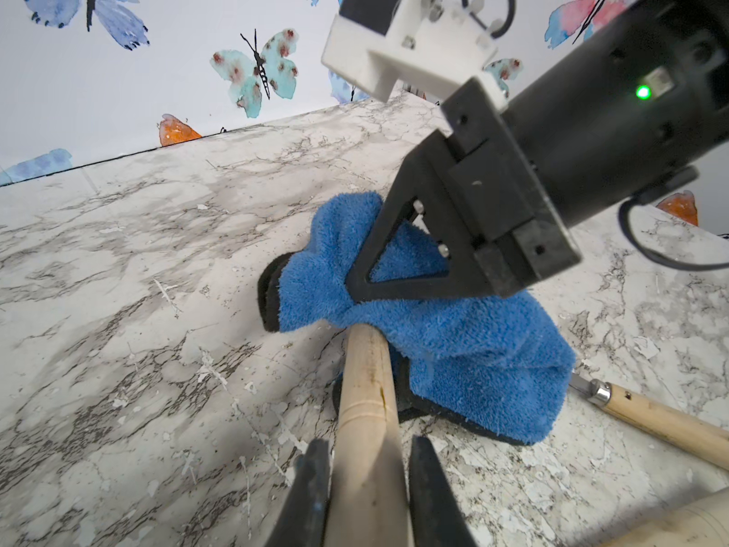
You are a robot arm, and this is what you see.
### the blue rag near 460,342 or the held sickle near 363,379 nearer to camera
The held sickle

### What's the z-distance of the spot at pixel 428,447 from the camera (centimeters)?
Approx. 8.2 cm

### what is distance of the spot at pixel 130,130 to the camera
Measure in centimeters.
Approx. 39.9 cm

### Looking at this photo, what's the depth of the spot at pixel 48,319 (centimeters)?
Approx. 22.7 cm

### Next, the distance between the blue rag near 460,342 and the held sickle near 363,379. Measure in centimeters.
Approx. 5.2 cm

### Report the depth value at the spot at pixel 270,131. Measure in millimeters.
Approx. 481 mm

